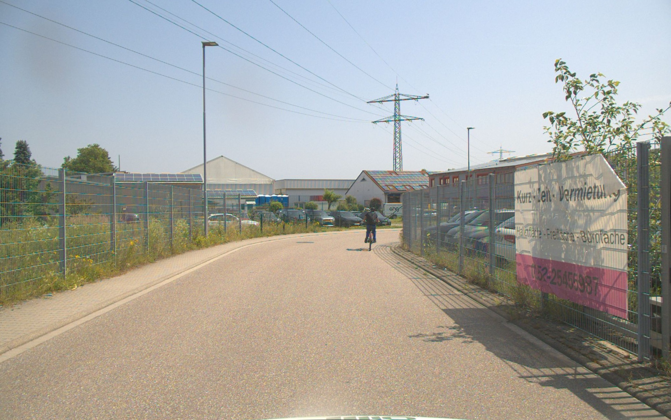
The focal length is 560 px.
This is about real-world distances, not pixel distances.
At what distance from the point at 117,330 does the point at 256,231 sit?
22164mm

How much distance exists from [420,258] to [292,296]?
8166 millimetres

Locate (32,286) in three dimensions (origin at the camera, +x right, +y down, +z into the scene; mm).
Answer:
(-4919, 1217, 8989)

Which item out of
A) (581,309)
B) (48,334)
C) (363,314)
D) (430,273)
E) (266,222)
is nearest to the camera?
(48,334)

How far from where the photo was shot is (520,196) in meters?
9.12

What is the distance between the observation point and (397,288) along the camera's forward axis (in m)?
10.8

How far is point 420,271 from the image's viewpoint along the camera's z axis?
45.6ft

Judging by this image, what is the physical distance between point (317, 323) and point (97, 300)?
383cm

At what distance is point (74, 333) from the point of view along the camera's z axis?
22.2 ft

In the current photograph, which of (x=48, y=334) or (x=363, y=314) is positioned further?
(x=363, y=314)

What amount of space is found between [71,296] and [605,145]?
8.43m

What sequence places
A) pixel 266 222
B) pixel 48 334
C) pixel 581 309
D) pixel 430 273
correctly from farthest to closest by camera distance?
pixel 266 222
pixel 430 273
pixel 581 309
pixel 48 334

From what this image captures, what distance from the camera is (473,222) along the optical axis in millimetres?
12097

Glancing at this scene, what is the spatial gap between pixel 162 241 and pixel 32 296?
719 cm

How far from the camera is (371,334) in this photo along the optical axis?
6975mm

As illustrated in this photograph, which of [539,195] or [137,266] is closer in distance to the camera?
[539,195]

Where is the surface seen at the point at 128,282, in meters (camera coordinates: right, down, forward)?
(-4.19, 1.42, 11.10)

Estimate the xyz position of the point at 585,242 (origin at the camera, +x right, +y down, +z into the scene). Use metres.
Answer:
(2.97, 0.41, 6.86)

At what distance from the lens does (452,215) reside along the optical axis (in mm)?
14031

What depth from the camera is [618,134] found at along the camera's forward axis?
7.39 metres

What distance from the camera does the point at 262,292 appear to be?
10095mm

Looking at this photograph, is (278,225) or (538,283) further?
(278,225)

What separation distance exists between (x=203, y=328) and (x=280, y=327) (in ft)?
3.16
